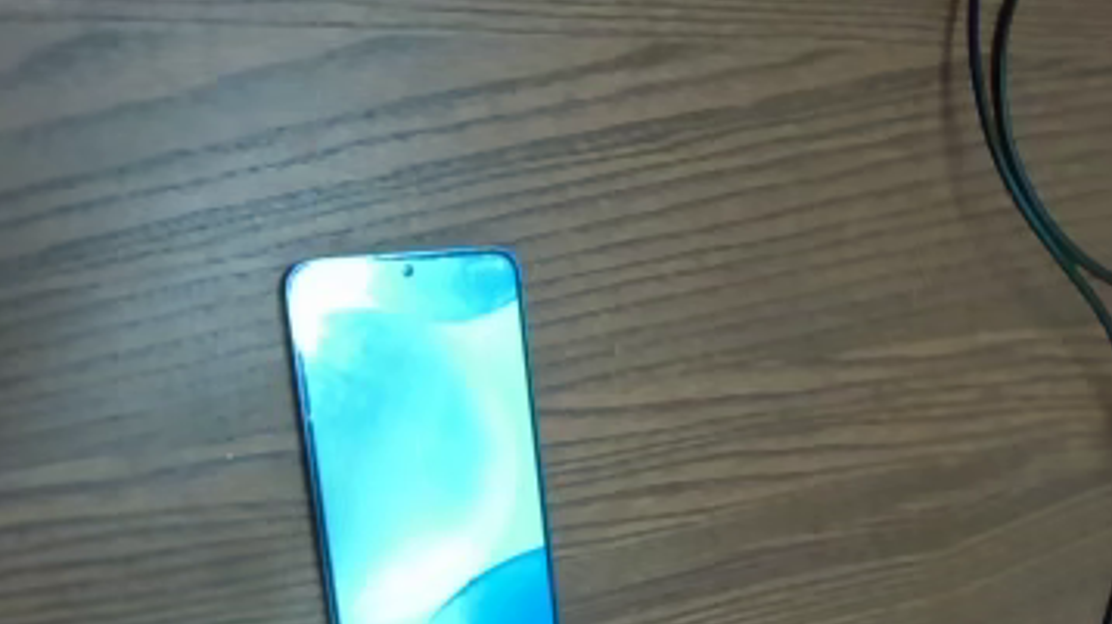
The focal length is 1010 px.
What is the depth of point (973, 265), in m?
0.44
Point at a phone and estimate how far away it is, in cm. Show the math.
Pixel: (405, 321)
Opposite edges: (316, 510), (538, 484)
Span in pixels = sqrt((538 - 316)^2 + (510 - 484)^2) = 224 px
Physical span ≈ 7.2 cm
Depth = focal length * physical span / span in pixels = 1010 * 7.2 / 224 = 32.5 cm
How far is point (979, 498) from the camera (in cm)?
45.2
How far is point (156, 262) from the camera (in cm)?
29.0
